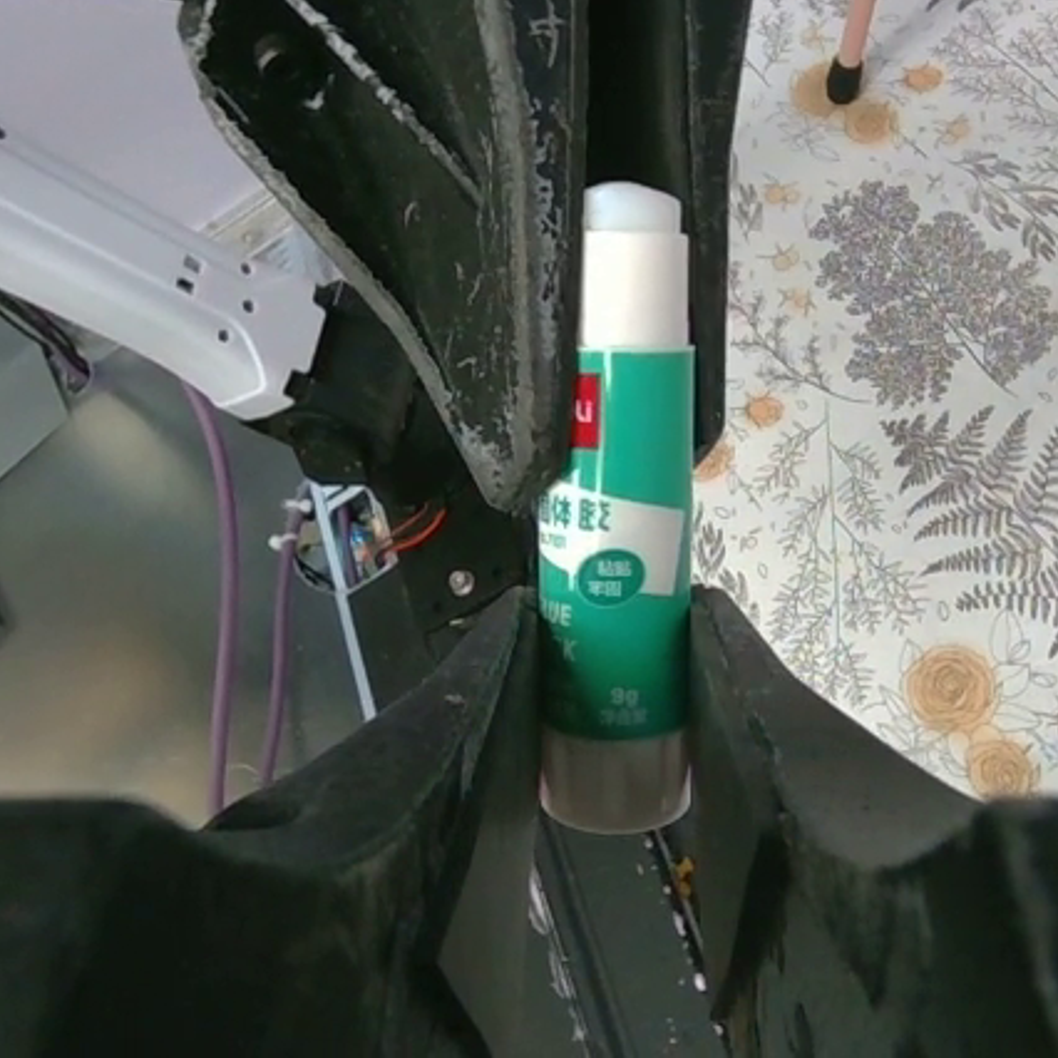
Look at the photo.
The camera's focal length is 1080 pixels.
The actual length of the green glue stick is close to 7.9cm.
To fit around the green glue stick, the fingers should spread 1.8cm.
